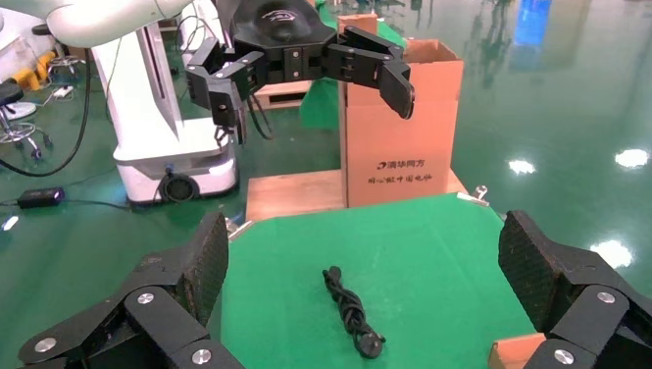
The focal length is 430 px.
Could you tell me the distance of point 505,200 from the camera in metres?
2.010

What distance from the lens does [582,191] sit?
2.024 m

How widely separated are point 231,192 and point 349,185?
91.8cm

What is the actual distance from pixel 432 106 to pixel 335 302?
99.5 cm

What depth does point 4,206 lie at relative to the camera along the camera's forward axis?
7.917ft

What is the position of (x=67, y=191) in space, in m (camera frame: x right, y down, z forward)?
(-1.494, 0.045, 2.505)

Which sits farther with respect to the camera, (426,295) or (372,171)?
(372,171)

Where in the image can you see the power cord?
(352, 310)

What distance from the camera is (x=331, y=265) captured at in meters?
0.820

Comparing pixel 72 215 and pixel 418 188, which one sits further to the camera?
pixel 72 215

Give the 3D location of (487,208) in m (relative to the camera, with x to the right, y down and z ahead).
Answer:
(0.364, 0.054, 0.946)

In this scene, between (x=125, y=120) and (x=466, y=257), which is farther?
(x=125, y=120)

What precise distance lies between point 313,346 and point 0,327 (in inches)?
64.82

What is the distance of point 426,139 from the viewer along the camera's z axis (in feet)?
5.263

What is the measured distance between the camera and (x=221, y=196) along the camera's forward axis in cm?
236.0

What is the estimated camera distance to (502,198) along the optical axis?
2021mm

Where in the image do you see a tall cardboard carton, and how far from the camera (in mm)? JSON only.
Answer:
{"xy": [402, 131], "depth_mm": 1576}

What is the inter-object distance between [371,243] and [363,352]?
0.884 ft

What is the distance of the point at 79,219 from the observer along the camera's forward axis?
225.5 centimetres
